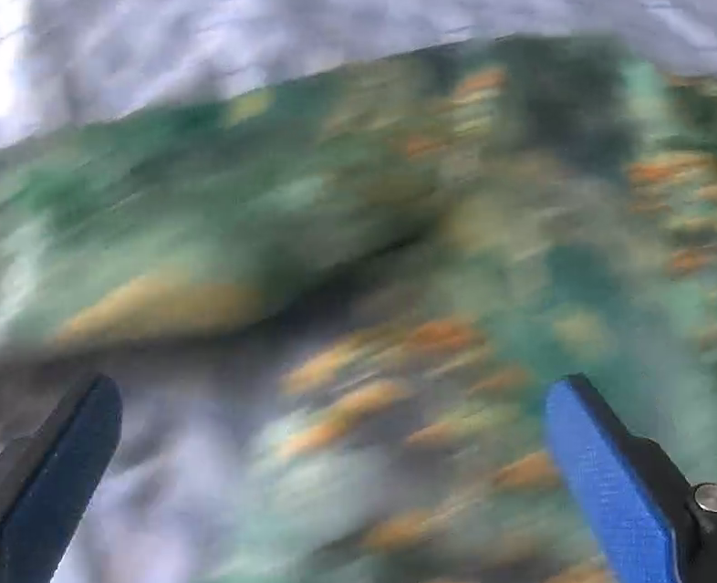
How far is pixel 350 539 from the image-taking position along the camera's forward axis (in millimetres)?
209

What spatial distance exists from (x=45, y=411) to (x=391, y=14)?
0.405 meters

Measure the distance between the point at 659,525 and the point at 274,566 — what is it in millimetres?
172

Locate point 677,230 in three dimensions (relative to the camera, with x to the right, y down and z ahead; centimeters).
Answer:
(20.6, -3.4, 32.1)

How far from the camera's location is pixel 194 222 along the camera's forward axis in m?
0.263

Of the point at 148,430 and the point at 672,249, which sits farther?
the point at 672,249

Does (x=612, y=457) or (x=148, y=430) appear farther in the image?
(x=148, y=430)

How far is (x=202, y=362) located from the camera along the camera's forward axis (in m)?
0.265

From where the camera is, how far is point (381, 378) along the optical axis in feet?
0.819

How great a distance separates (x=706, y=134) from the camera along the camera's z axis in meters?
0.362

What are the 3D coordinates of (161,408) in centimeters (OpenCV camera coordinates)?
(-9.2, 5.7, 25.2)

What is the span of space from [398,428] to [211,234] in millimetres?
123

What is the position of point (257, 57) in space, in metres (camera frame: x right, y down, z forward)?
(-0.076, -0.176, 0.396)

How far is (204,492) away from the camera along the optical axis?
23.6 cm

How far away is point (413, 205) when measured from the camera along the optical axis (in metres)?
0.288

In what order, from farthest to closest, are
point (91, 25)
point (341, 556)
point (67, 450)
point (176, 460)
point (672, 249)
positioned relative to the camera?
1. point (91, 25)
2. point (672, 249)
3. point (176, 460)
4. point (341, 556)
5. point (67, 450)

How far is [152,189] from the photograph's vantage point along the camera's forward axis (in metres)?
0.283

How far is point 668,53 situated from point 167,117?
473mm

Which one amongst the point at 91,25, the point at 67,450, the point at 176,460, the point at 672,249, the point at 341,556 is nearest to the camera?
the point at 67,450

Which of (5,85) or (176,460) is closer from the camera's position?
(176,460)

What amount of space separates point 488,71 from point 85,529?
0.363 meters

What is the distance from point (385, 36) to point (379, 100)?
11.3cm

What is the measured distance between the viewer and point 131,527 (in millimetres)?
223
